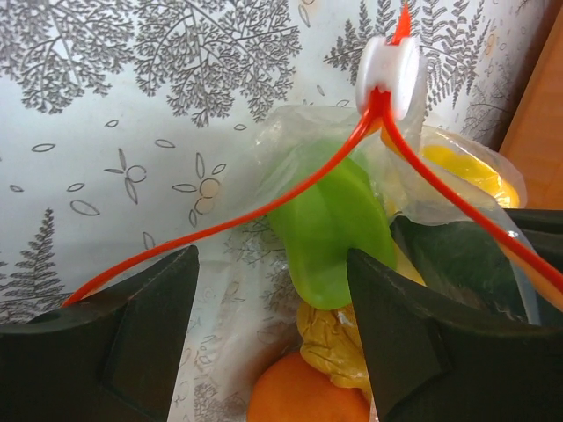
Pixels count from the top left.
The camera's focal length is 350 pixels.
Q: What's the depth to the white slider?
A. 3 cm
B. 5 cm
C. 2 cm
D. 9 cm
A: D
Q: By how much, and which way, is the white slider off to the side of the gripper?
A. 3 cm right
B. 3 cm left
A: A
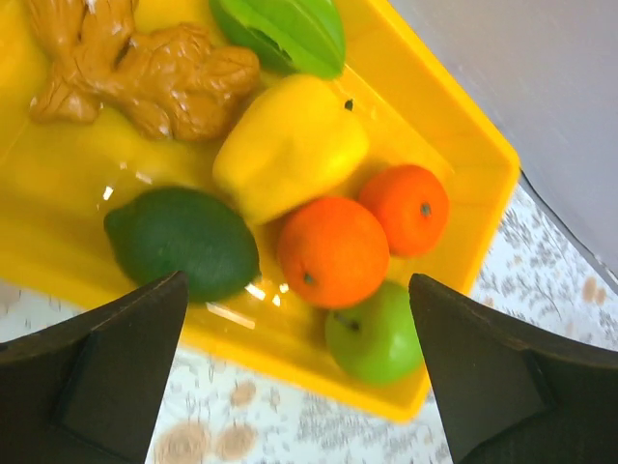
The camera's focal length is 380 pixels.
Q: What's the depth to the yellow fake pepper?
A. 46 cm
B. 96 cm
C. 23 cm
A: C
Q: By how much, and which way, is the yellow tray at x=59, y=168 off to the side of the gripper?
A. 14 cm left
B. 14 cm right
A: A
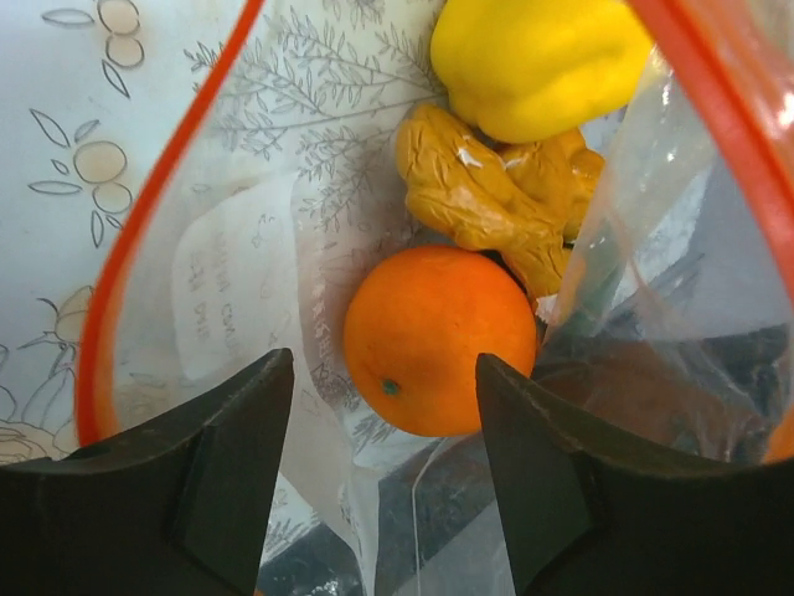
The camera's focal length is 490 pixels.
Q: What's the depth to the yellow pepper at x=530, y=68?
A. 30 cm
B. 17 cm
A: B
Q: By how much, and which way, is the yellow pepper at x=530, y=68 off to the side of the gripper?
A. 5 cm right
B. 5 cm left
A: A
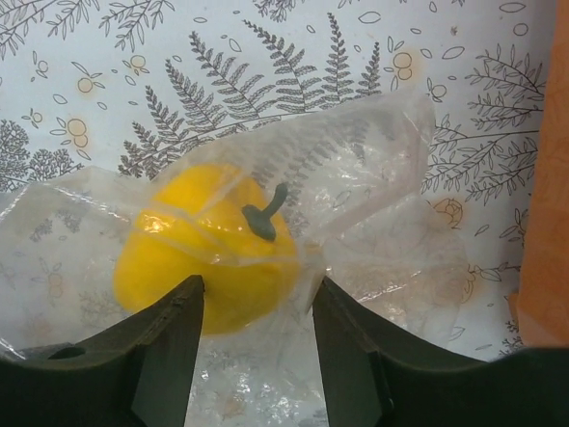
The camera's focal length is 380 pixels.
Q: What's the depth to the yellow fake pepper?
A. 61 cm
B. 15 cm
C. 39 cm
D. 24 cm
A: B
Q: By how much, and which way, is the yellow fake pepper off to the side of the gripper?
A: 2 cm left
